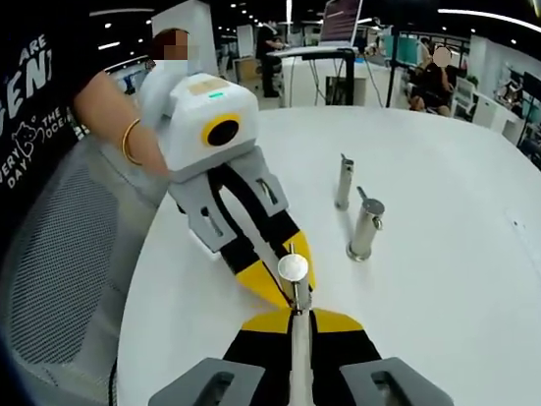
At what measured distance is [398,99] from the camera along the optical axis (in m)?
1.657

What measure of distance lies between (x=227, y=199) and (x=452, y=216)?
12.37 inches

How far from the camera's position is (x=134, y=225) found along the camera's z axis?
0.292 m

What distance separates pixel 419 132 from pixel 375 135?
0.481ft

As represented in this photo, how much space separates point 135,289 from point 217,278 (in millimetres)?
110

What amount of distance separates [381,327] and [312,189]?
0.623ft

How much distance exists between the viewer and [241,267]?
139 millimetres

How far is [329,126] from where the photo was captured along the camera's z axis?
1.380 feet

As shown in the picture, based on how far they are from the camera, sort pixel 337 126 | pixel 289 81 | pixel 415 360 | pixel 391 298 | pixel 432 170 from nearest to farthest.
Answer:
pixel 415 360
pixel 391 298
pixel 432 170
pixel 337 126
pixel 289 81

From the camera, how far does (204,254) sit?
0.715 ft

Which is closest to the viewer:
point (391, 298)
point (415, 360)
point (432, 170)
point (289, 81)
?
point (415, 360)

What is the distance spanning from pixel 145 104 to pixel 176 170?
0.051 meters

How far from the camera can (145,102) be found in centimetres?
10.5

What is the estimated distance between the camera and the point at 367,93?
1.689 meters

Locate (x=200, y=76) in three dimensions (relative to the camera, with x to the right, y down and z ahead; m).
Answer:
(-0.051, -0.089, 0.121)

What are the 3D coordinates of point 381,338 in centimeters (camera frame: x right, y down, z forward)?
(9.0, 11.2, 12.6)

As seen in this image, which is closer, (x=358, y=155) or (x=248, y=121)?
(x=248, y=121)

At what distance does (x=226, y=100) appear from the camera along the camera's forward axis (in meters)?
0.110

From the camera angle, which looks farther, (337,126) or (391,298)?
(337,126)

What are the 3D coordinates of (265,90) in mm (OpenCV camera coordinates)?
(-127, -2006, 3342)

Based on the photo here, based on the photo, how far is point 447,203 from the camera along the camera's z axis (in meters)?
0.219

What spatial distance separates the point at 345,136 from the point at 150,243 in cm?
38.4
